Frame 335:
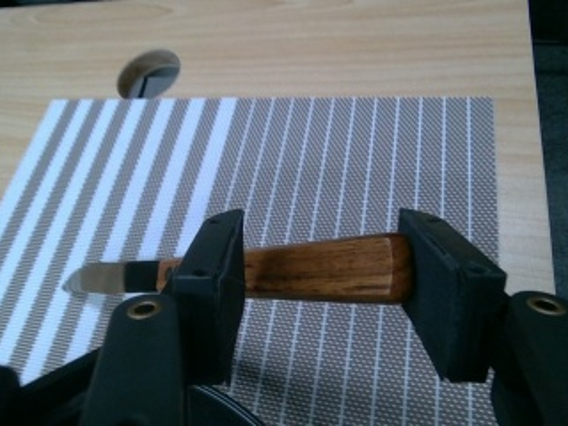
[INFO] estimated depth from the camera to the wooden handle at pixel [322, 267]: 3.8in
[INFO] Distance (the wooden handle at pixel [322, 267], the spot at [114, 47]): 11.4in
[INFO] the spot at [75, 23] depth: 12.9in
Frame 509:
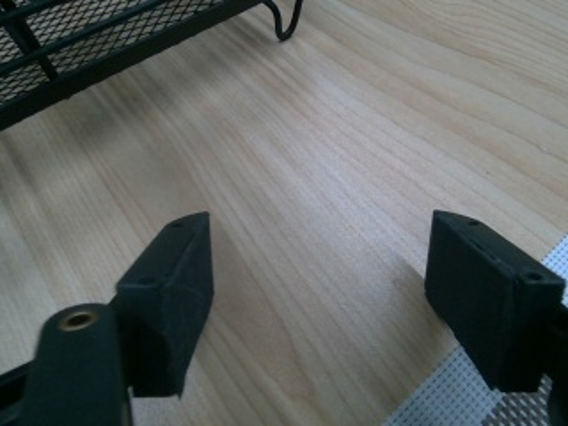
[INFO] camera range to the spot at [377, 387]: 3.7in
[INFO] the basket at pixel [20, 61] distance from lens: 3.6in
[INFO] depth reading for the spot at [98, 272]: 4.3in
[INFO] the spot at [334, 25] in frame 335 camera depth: 10.3in
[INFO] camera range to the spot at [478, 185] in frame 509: 4.9in
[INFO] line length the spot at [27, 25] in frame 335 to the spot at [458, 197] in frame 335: 15.1in
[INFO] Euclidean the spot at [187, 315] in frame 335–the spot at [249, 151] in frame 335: 6.7in
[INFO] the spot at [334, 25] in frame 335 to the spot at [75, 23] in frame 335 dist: 8.8in
